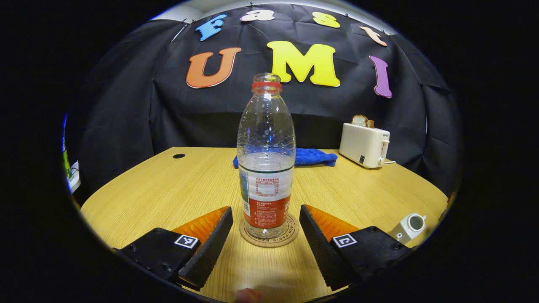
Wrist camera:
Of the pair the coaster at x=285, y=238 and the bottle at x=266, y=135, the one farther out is the coaster.
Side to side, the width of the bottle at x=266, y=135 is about 0.052m.
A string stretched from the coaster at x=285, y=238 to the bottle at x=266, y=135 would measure 0.148m.
